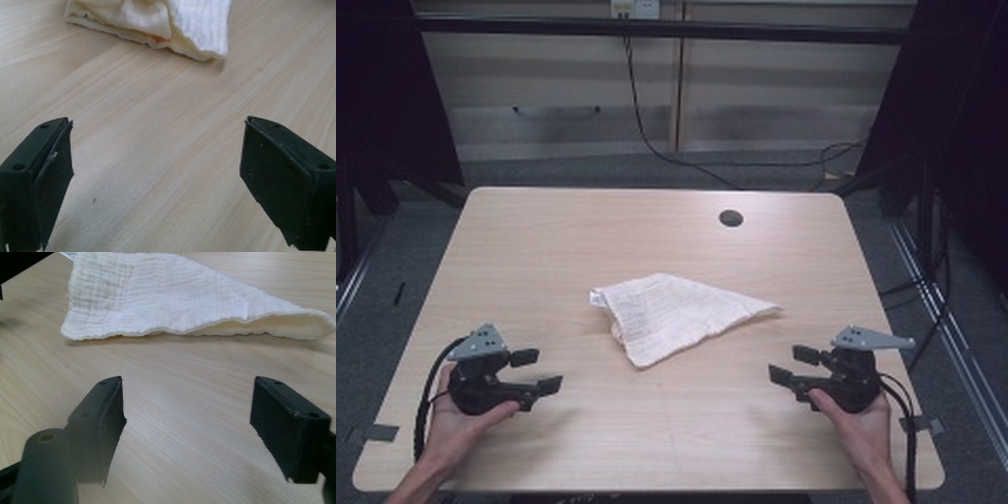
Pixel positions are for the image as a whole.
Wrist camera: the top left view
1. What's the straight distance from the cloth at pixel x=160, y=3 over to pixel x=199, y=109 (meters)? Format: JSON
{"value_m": 0.084}
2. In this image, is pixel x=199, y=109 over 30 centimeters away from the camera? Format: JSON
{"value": false}
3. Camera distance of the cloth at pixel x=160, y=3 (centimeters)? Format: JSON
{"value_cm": 20.4}
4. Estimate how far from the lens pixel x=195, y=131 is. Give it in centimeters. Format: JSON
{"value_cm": 18.2}
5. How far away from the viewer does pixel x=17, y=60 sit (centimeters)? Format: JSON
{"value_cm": 17.3}
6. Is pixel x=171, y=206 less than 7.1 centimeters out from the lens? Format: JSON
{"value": false}
